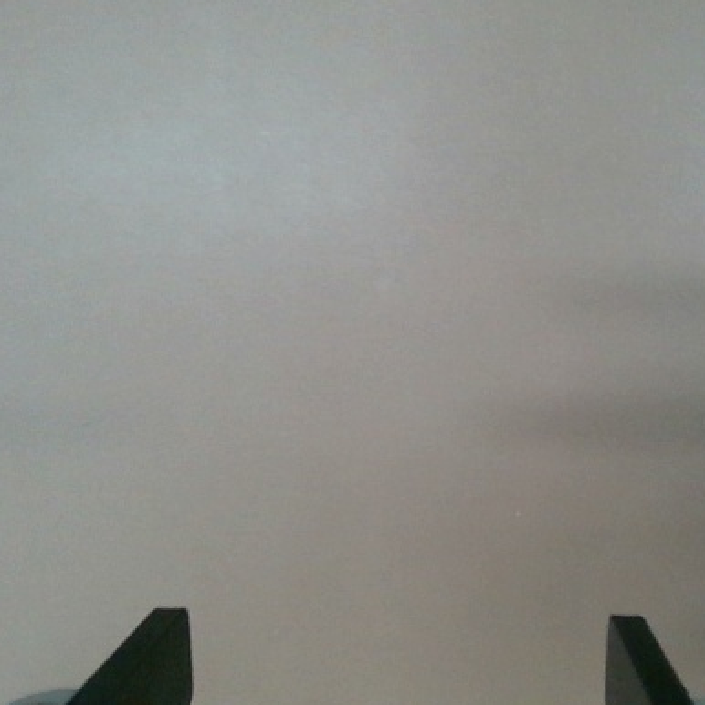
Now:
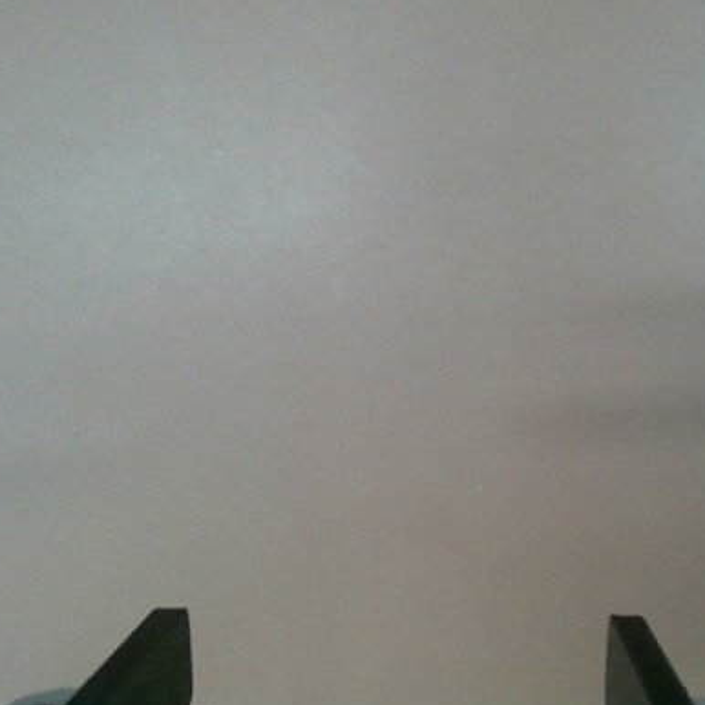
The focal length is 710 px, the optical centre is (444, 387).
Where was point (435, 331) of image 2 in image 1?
[484, 343]
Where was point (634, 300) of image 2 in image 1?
[701, 327]
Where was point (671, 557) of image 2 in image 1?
out of view
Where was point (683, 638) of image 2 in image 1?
out of view
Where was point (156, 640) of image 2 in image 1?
on the gripper
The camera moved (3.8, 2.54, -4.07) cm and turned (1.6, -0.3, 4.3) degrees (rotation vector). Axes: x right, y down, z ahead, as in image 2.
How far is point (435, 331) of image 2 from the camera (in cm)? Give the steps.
Match in image 1: (484, 343)
Lens distortion: small
With the camera's turn undone = (484, 343) rotated by (-1.6, 0.3, -4.3) degrees = (485, 360)
Disparity in x = 485 − 435 = 50 px
Pixels from centre = 485 − 444 = 41 px
Depth = (focal length × move right − pixels from centre × move ahead) / disparity = (710 × 3.8 − 41 × (-4.07)) / 50 = (2698 − (-166.87)) / 50 = 2864.87 / 50 = 57.3 cm
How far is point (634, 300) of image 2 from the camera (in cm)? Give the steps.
Match in image 1: (701, 327)
Lens distortion: small
With the camera's turn undone = (701, 327) rotated by (-1.6, 0.3, -4.3) degrees = (700, 328)
Disparity in x = 700 − 634 = 66 px
Pixels from centre = 700 − 444 = 256 px
Depth = (focal length × move right − pixels from centre × move ahead) / disparity = (710 × 3.8 − 256 × (-4.07)) / 66 = (2698 − (-1041.92)) / 66 = 3739.92 / 66 = 56.7 cm
